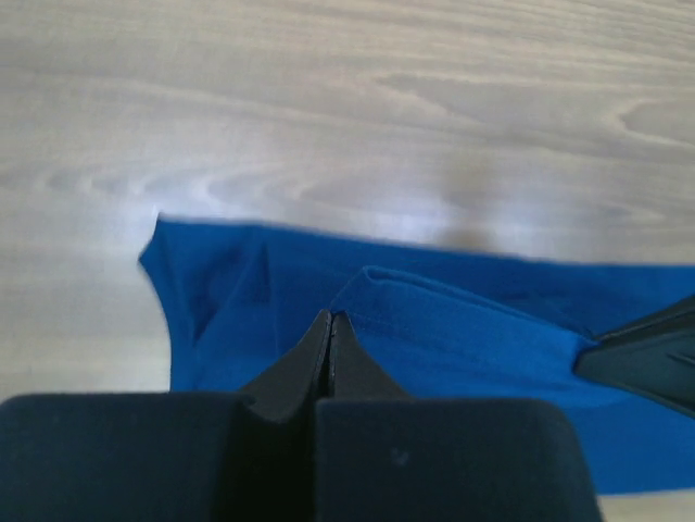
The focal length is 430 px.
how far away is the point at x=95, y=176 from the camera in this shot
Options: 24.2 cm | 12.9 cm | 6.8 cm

24.2 cm

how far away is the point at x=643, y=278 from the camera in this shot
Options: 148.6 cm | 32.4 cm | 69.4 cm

32.4 cm

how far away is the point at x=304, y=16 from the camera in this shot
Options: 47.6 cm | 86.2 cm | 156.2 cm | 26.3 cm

26.3 cm

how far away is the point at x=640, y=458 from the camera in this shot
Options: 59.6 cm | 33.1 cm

33.1 cm

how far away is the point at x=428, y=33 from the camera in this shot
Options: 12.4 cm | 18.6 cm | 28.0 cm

28.0 cm

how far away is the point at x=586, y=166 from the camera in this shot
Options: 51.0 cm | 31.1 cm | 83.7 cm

31.1 cm

